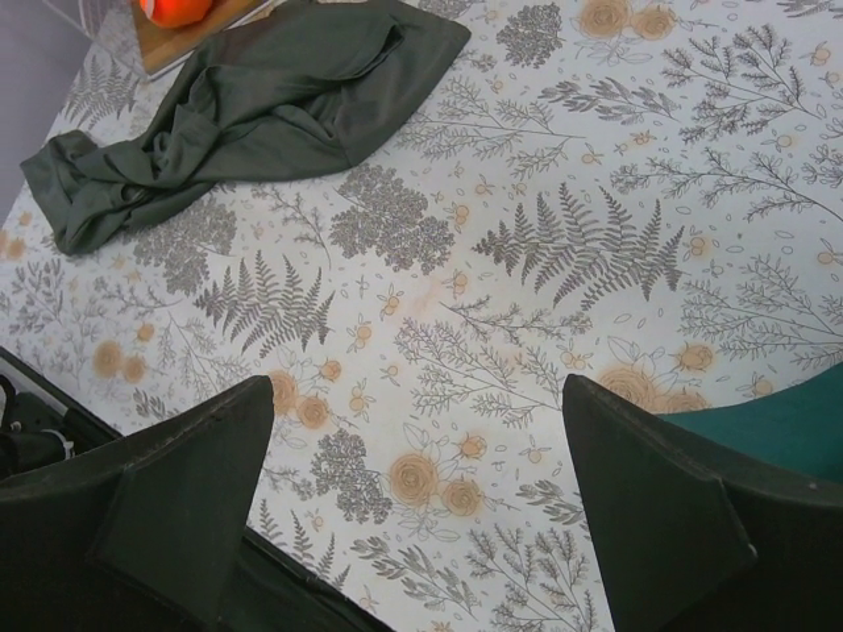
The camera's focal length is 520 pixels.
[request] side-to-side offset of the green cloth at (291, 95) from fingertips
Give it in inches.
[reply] left by 4.9in
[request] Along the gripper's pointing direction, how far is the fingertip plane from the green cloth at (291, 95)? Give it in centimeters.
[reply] 39.7cm
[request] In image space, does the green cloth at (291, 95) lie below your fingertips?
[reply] no
